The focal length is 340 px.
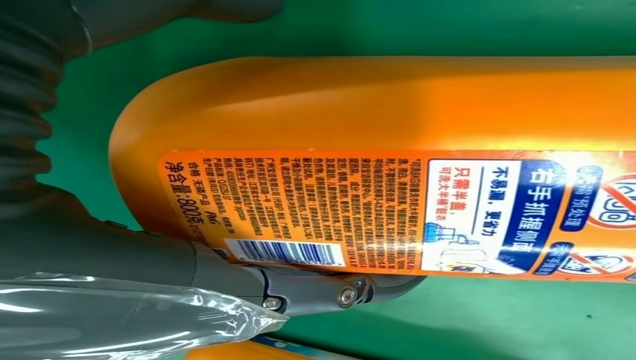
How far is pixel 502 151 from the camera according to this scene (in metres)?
0.08

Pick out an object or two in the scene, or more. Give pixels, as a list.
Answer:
- barcode [286,251]
